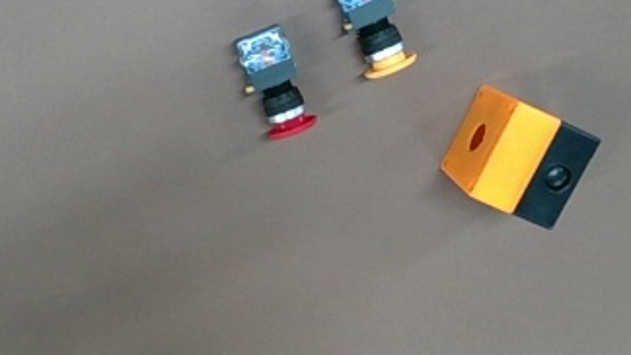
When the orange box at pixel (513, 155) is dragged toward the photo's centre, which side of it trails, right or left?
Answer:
right
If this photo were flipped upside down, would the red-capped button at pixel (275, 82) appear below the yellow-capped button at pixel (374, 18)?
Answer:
no
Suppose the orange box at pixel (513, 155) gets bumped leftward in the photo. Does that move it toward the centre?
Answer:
yes
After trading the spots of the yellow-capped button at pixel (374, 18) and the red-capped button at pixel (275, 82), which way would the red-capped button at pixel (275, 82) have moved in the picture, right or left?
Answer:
right
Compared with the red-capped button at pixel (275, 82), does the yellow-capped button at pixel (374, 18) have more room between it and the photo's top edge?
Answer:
no
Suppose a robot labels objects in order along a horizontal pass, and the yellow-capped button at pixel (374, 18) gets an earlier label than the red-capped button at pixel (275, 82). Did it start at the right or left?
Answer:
right
